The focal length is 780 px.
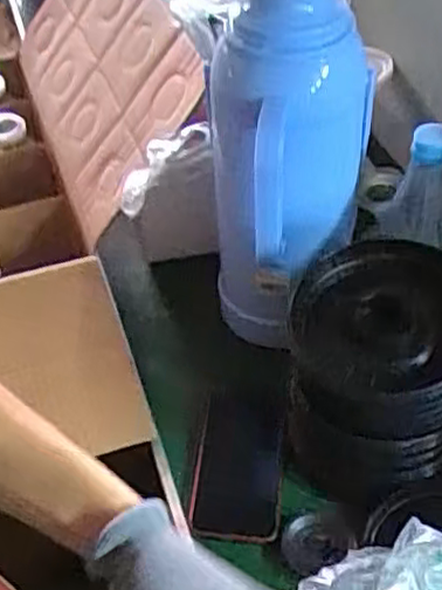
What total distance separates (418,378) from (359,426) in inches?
2.74

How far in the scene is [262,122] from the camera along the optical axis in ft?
2.042

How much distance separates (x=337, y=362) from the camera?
57.7 centimetres

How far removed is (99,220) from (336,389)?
14.94 inches

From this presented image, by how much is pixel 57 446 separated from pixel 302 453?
0.929 ft

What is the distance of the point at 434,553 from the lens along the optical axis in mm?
512

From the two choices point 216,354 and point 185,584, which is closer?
point 185,584

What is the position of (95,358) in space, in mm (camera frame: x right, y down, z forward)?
(-120, 61, 738)

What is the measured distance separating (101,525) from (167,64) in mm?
506

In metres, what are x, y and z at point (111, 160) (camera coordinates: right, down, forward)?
(-0.116, -0.141, 0.834)

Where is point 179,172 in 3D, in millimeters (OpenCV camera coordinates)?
(-42, -122, 793)

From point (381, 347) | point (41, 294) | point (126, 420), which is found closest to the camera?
point (381, 347)

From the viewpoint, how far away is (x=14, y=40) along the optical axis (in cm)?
141.4

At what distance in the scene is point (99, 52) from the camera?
904 millimetres

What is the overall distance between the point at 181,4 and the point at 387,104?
0.253 metres

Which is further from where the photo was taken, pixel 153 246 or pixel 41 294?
pixel 153 246

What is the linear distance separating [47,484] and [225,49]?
36.8cm

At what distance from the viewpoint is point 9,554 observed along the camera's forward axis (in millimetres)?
827

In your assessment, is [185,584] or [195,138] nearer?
[185,584]

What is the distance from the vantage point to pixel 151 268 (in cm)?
87.8

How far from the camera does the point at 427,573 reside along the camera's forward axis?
502mm

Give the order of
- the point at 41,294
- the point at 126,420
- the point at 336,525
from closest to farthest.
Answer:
the point at 336,525 < the point at 126,420 < the point at 41,294

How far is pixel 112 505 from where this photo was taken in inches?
16.27
